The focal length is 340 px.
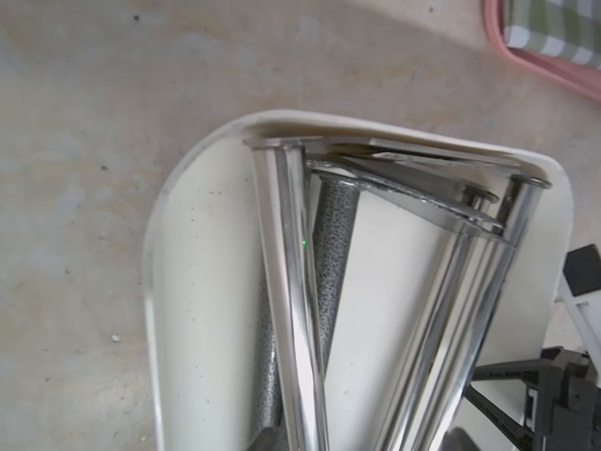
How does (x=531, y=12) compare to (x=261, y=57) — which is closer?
(x=261, y=57)

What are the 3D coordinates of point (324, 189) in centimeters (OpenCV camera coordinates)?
(1.4, -1.7, 17.7)

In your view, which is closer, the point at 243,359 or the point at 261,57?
the point at 261,57

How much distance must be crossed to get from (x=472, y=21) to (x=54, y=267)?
0.941ft

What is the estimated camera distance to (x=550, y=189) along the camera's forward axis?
0.648 ft

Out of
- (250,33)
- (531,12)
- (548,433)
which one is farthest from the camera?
(531,12)

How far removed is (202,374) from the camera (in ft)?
0.688

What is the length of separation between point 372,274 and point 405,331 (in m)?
0.065

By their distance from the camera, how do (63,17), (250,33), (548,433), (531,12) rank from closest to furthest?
(63,17), (250,33), (548,433), (531,12)

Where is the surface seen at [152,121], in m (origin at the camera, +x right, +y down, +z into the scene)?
(-0.069, -0.046, 0.176)

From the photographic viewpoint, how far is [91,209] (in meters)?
0.175

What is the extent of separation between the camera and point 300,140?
14.2 cm

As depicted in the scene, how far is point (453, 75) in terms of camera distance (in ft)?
0.765

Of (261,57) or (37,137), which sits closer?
(37,137)

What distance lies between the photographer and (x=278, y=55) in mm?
189

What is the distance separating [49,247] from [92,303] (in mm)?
31

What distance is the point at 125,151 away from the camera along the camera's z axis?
0.572 ft

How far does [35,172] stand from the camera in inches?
6.50

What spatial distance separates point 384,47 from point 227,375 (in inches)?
8.47

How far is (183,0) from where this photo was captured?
16.9 centimetres

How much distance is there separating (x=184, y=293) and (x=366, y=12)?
0.185 meters

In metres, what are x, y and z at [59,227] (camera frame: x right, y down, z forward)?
(-0.108, 0.001, 0.172)
